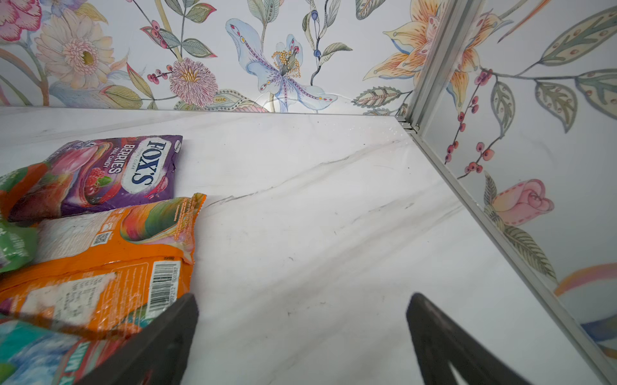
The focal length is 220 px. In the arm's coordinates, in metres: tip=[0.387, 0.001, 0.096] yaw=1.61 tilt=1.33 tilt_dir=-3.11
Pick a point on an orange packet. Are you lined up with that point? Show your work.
Orange packet: pixel (110, 271)
Spot straight below the gripper: (291, 361)
Gap right in the image ≈ -0.133 m
Gap up in the image ≈ 0.041 m
Image right, in the arm's axes = (cos(yaw), sin(yaw)) = (cos(1.61), sin(1.61)) = (-0.039, 0.999)
Image up, in the arm's axes = (-sin(yaw), cos(yaw)) = (-0.999, -0.039)
Move = gap right · image right + gap up · image up = -0.133 · (-0.039, 0.999) + 0.041 · (-0.999, -0.039) = (-0.036, -0.134) m
New position = tip + move = (0.387, 0.001) + (-0.036, -0.134) = (0.351, -0.133) m
Distance to move = √((-0.036)² + (-0.134)²) = 0.139 m
Lined up (within 0.02 m)? 0.139 ≥ 0.02, so no
